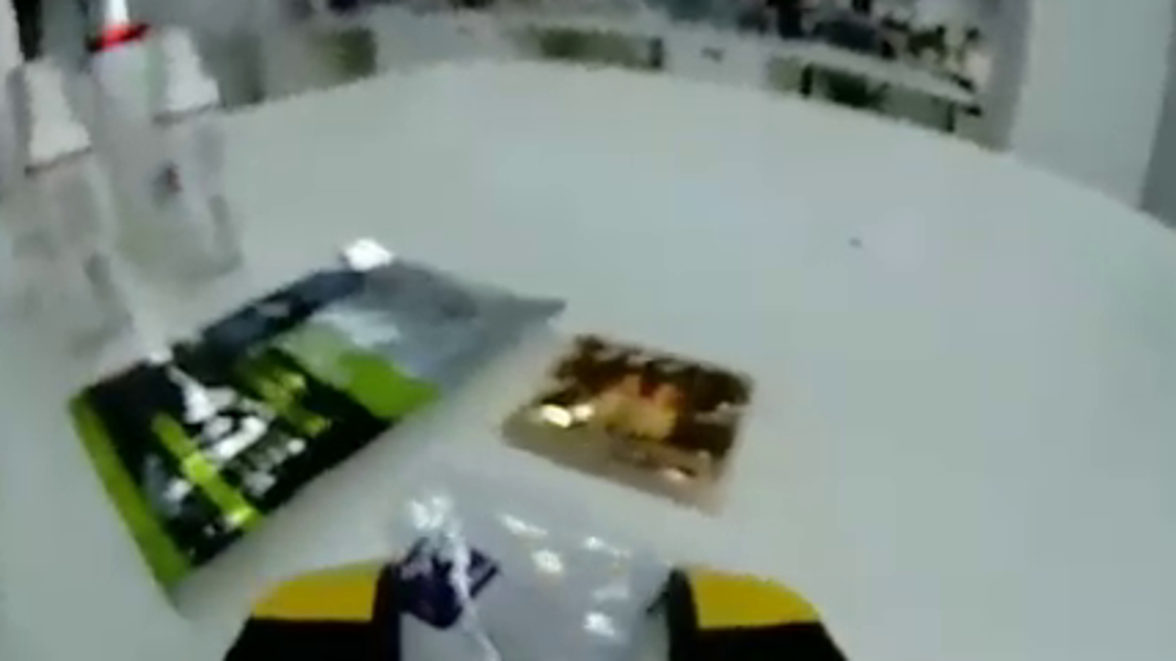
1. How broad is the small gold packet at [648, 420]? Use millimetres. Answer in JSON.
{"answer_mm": 62}
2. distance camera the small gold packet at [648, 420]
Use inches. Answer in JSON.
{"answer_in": 6.9}
